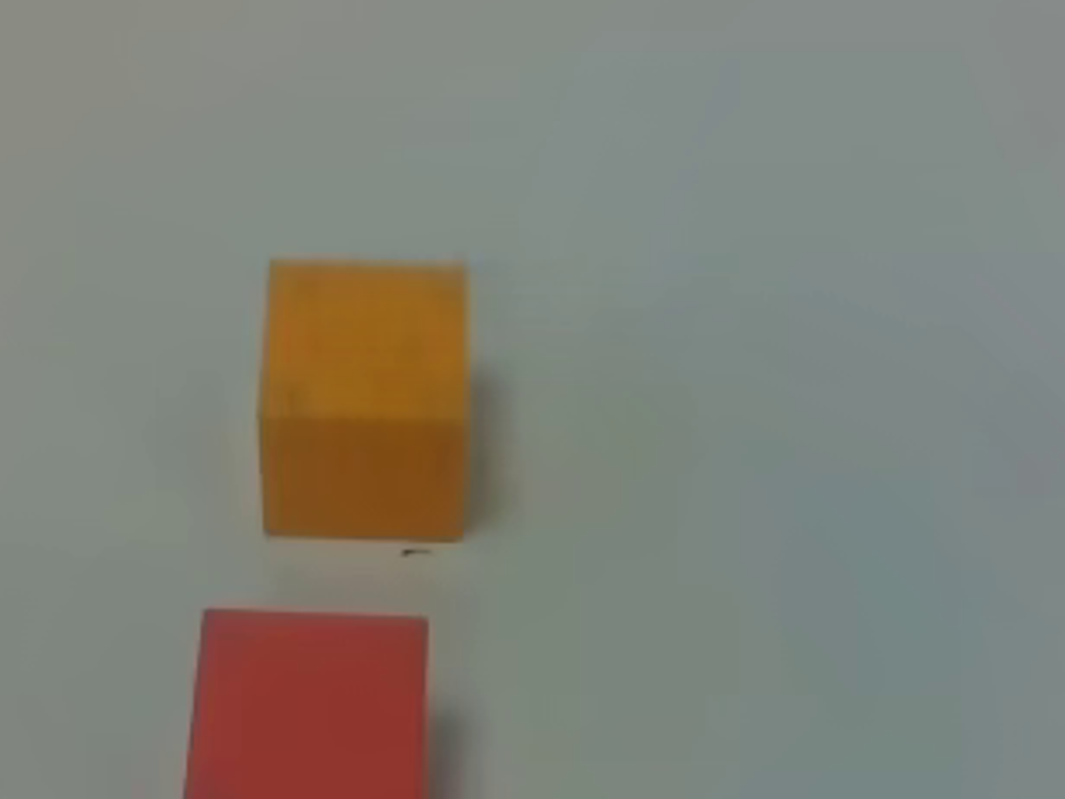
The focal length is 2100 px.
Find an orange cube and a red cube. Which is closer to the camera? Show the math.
Orange cube: pixel (361, 396), depth ≈ 41.1 cm
Red cube: pixel (306, 745), depth ≈ 36.3 cm
Compare the depths: 36.3 < 41.1
Closer: red cube
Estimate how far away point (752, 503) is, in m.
0.461
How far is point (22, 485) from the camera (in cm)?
44.7
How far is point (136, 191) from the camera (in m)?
0.505
